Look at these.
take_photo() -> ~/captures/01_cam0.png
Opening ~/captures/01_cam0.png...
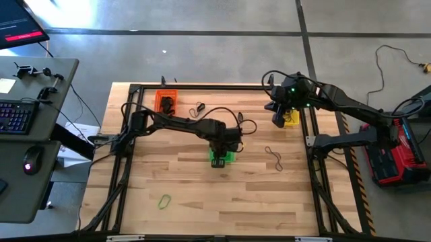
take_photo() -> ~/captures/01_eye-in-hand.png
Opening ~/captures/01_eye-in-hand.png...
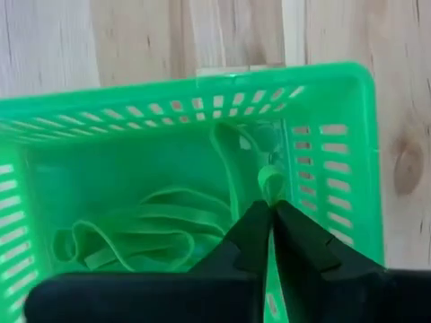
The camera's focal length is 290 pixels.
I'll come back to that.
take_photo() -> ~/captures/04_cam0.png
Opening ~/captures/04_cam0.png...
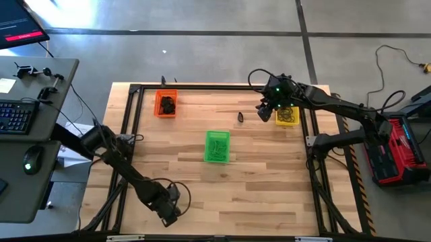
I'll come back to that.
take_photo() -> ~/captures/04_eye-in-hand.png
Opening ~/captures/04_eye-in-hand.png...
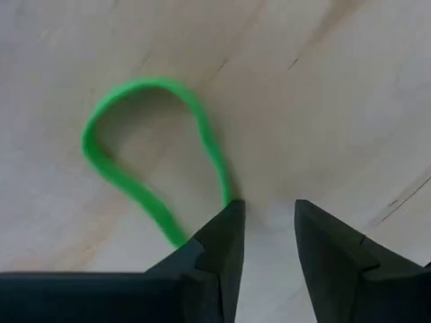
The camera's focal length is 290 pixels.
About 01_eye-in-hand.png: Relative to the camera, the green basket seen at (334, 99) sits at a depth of 3.9 inches.
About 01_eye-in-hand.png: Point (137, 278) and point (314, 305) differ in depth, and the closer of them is point (137, 278).
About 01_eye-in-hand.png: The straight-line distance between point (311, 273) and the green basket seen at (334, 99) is 2.5 inches.
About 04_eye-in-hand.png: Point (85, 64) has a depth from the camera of 3.3 inches.
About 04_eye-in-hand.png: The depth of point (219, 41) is 3.2 inches.
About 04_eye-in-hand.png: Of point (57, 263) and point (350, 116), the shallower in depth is point (350, 116).
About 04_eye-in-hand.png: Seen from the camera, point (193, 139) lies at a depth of 3.7 inches.
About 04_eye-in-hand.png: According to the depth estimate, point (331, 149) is 4.0 inches from the camera.
